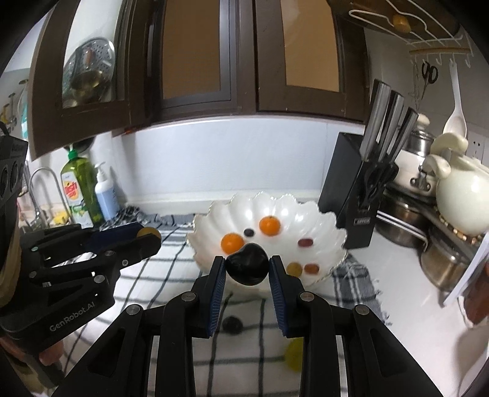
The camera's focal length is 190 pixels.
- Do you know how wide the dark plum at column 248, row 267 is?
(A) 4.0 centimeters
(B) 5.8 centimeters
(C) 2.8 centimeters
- (C) 2.8 centimeters
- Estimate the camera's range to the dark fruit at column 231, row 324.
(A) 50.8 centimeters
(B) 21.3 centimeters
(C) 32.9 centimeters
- (B) 21.3 centimeters
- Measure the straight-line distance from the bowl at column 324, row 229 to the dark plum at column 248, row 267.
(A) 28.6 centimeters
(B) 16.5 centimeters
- (A) 28.6 centimeters
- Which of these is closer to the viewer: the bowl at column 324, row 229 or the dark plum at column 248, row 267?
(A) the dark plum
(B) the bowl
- (A) the dark plum
